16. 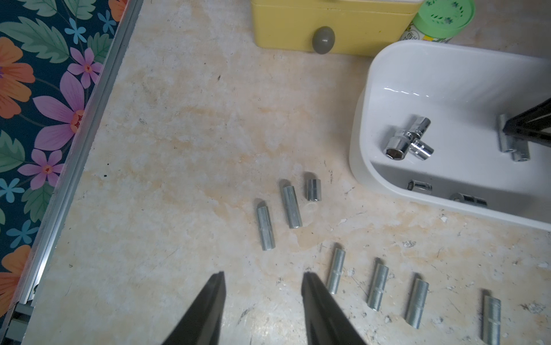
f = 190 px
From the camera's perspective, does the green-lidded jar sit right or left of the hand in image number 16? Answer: Right.
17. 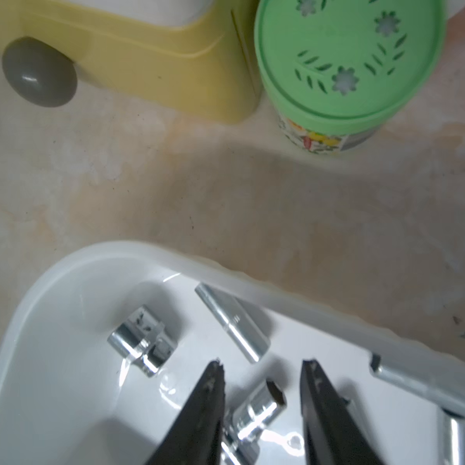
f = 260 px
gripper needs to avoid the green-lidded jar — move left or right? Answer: Left.
